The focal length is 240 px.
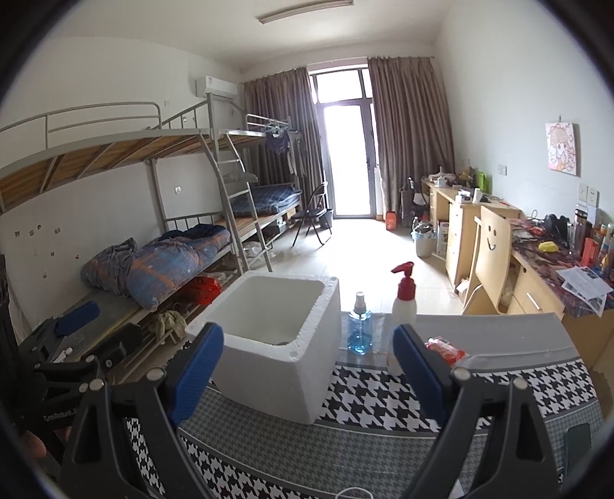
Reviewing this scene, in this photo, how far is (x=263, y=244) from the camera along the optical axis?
2.175m

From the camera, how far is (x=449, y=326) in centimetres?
41.5

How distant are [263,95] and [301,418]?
4219 mm

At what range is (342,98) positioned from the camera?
119.58 inches

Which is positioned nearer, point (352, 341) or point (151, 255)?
point (352, 341)

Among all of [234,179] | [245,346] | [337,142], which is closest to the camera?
[245,346]

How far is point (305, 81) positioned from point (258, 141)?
1363 millimetres

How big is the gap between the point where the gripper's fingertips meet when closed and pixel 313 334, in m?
0.127

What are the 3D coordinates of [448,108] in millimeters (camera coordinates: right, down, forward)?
(2065, -2239, 2440)

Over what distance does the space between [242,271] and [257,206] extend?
122.0cm

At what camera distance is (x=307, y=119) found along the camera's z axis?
3153 millimetres

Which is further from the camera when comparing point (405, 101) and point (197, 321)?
point (405, 101)

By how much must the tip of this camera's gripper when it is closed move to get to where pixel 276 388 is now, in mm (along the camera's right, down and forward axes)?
(-38, 114, 120)

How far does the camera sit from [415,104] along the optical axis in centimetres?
260.2

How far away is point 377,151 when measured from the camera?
10.539ft

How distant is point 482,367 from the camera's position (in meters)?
0.298

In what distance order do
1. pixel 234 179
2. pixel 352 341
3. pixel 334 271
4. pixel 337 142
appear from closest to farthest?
pixel 352 341 → pixel 234 179 → pixel 334 271 → pixel 337 142

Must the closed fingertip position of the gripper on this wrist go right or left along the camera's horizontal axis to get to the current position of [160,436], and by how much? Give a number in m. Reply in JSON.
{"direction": "left", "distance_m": 0.041}

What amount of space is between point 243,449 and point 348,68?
417.9cm

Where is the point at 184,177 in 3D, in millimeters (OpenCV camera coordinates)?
(-1522, -1029, 2478)

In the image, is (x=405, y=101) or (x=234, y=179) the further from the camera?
(x=405, y=101)

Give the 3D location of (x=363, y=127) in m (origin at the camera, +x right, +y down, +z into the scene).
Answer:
(0.858, -2.082, 3.154)

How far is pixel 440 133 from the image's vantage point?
2.652 m

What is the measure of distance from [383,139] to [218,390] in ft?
11.682

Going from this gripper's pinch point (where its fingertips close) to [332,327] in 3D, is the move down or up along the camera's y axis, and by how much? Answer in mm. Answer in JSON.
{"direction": "down", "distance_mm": 58}

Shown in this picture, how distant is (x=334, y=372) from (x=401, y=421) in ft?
0.487

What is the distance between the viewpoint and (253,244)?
96.94 inches
